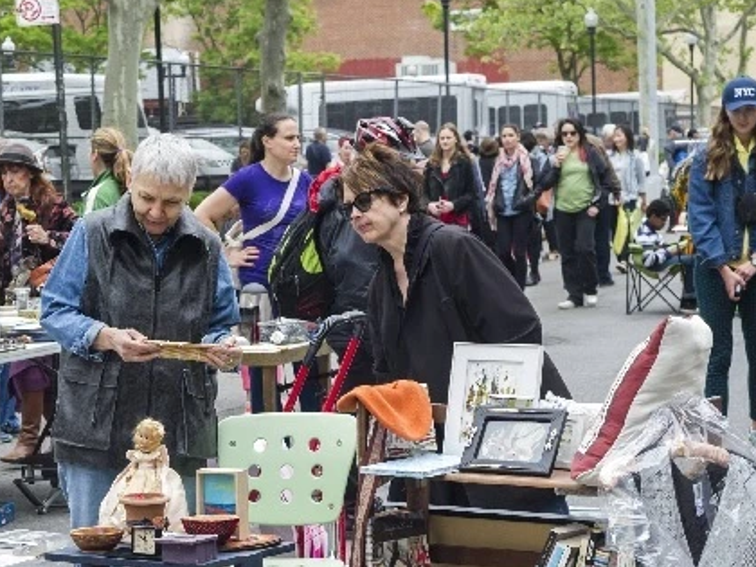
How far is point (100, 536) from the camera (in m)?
6.44
